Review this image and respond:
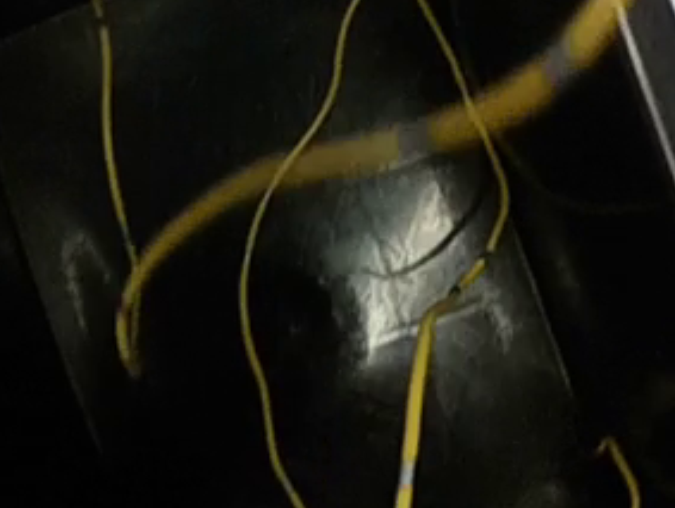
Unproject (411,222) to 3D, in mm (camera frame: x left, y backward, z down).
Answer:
(-15, -161, -6)

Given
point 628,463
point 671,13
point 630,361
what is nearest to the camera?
point 671,13

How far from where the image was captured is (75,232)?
0.525 ft

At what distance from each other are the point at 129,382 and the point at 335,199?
0.056m

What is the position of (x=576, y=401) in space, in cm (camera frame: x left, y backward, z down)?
(-4.9, -16.1, 3.1)

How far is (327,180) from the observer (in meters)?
0.161

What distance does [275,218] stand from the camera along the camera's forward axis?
6.32 inches

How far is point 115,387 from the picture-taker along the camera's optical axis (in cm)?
16.0

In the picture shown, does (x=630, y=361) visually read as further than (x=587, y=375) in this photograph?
No

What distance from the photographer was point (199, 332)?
16.1cm

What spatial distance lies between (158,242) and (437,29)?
2.80 inches

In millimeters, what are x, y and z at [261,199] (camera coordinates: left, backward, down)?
(15, -160, -11)

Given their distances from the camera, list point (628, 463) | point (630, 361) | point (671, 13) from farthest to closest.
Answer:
point (628, 463), point (630, 361), point (671, 13)

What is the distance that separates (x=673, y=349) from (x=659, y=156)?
0.031 metres

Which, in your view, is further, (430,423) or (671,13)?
(430,423)

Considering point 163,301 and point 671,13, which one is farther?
point 163,301

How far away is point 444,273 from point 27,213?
3.43 inches

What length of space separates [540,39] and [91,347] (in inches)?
4.21

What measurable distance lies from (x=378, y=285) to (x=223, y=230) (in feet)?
0.108

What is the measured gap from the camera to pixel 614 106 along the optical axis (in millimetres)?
93

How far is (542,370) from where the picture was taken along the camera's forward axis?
0.161 m

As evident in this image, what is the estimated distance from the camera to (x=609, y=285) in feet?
0.395

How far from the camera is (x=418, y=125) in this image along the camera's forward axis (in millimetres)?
161
